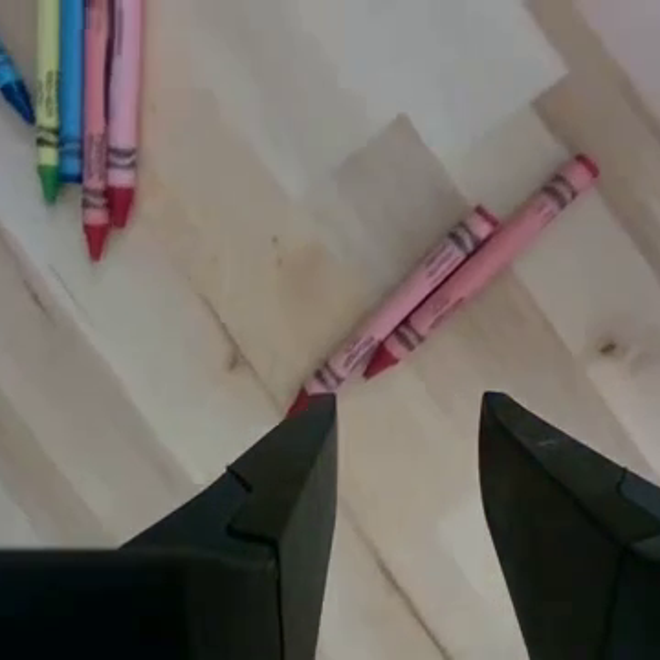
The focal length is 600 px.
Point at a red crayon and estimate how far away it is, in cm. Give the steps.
Location: (576, 176)
Endpoints: (369, 377), (593, 161)
Size in the image = √((593 - 369)² + (377 - 161)²) = 311 px
Real size ≈ 9.0 cm
Depth = focal length × real size / size in the image = 600 × 9.0 / 311 = 17.4 cm
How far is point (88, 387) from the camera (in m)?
0.214
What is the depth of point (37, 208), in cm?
20.5
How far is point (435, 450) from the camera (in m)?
0.194
